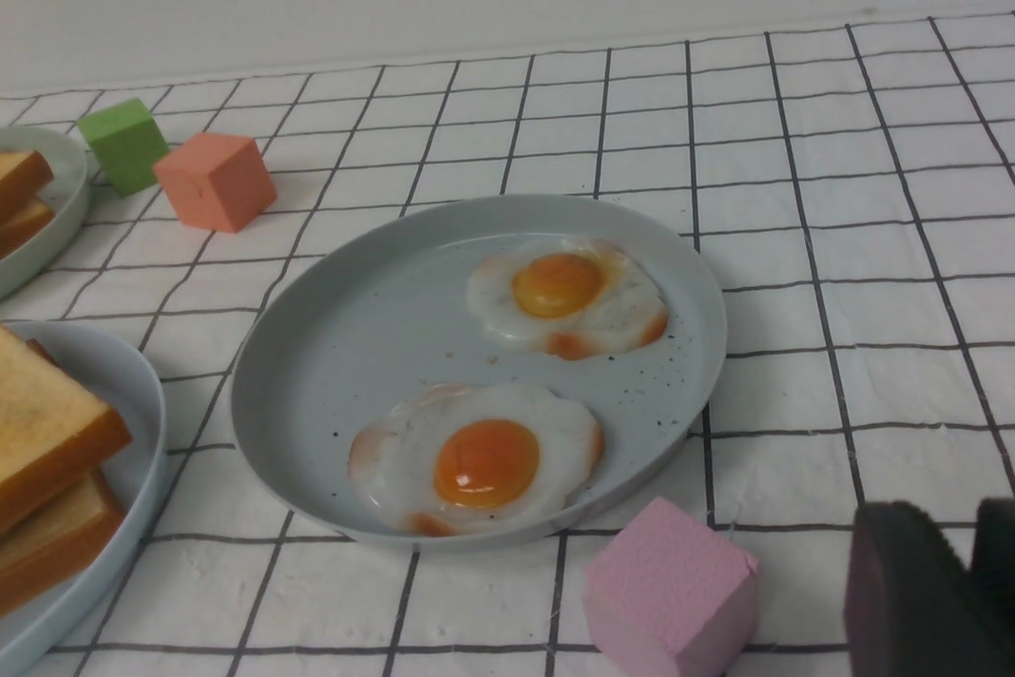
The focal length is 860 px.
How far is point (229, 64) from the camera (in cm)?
57.5
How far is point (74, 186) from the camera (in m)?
0.471
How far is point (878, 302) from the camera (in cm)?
34.2
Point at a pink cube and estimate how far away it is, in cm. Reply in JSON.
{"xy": [671, 576], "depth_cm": 22.3}
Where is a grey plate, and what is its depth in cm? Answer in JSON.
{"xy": [367, 334], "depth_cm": 36.2}
